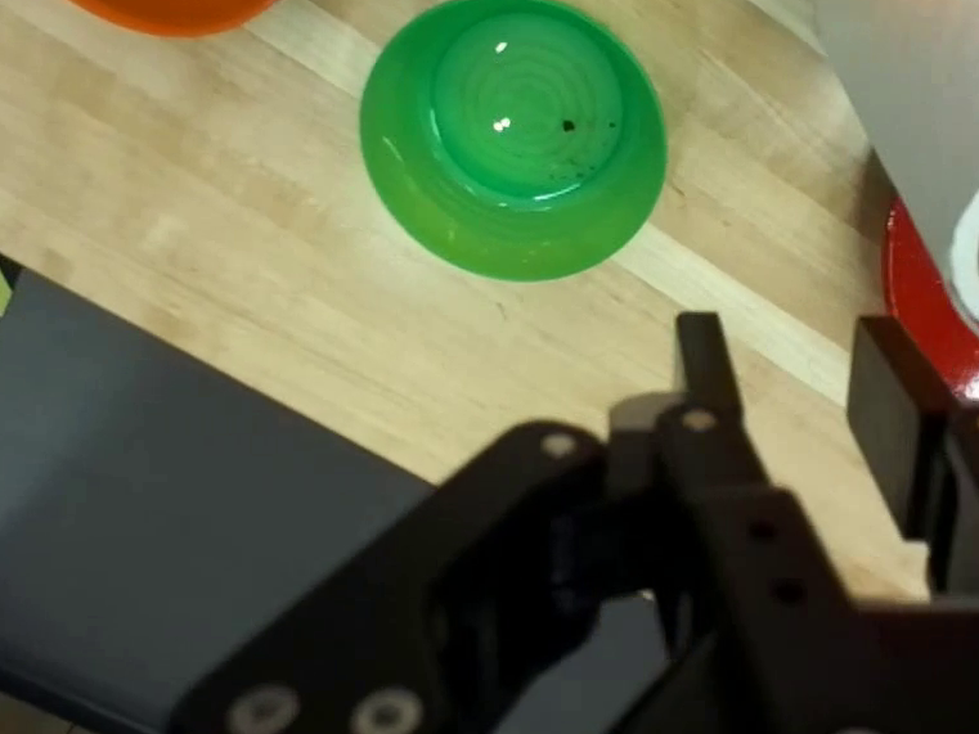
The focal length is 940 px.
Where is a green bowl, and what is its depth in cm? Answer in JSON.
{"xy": [511, 113], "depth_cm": 39.9}
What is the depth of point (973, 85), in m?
0.218
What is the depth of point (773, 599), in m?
0.086
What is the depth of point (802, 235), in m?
0.423
